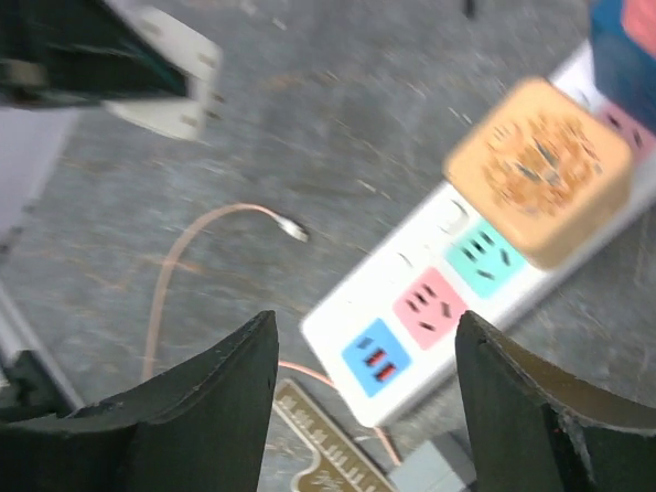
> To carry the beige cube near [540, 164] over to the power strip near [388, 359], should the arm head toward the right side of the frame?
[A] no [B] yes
A
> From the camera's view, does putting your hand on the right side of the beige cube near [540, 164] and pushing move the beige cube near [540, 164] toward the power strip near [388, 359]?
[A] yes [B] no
A
